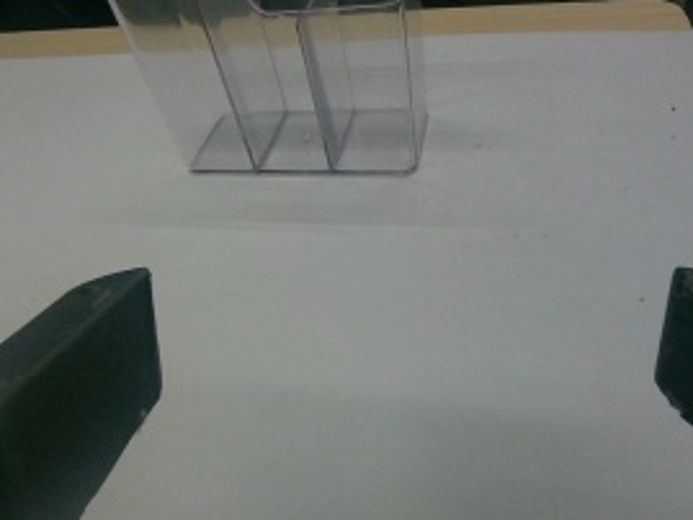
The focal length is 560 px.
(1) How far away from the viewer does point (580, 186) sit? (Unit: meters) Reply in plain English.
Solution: It's roughly 0.254 metres from the lens.
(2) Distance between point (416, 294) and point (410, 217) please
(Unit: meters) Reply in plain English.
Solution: I get 0.046 metres.
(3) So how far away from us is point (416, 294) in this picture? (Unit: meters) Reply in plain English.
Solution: About 0.228 metres.
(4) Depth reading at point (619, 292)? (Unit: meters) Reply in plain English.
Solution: Around 0.211 metres.
